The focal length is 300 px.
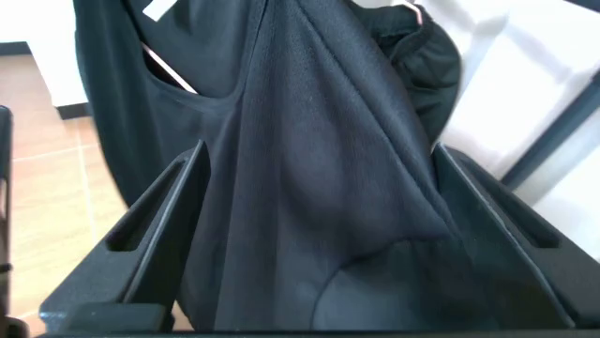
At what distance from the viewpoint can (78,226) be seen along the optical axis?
1164mm

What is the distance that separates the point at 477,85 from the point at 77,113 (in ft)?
5.688

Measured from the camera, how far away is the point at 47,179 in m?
1.263

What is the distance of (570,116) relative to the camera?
28.2cm

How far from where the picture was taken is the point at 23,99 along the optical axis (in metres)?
1.526

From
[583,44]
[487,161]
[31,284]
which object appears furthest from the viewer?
[31,284]

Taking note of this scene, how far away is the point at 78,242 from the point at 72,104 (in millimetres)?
749

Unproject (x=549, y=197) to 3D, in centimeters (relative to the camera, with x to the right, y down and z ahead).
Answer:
(39.2, 4.4, 46.8)

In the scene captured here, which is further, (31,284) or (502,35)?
(31,284)

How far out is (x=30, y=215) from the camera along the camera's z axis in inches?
45.55

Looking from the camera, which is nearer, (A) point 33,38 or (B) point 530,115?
(B) point 530,115

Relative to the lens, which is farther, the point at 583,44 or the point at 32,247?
the point at 32,247

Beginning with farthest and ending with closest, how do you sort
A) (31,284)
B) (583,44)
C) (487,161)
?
(31,284)
(487,161)
(583,44)

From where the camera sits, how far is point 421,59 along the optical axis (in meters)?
0.488

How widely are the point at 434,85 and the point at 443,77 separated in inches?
0.74

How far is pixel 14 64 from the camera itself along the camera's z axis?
5.503 ft

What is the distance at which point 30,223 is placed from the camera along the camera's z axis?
1.137 m

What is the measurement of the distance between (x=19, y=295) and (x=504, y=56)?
1.468 m

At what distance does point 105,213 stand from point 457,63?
1.312 m

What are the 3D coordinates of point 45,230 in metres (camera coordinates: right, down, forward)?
(-0.955, 0.230, 1.132)

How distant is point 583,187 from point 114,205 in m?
1.425

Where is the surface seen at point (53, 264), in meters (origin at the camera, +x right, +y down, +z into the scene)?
(-0.871, 0.337, 1.068)

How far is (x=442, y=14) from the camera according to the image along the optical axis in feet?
1.701
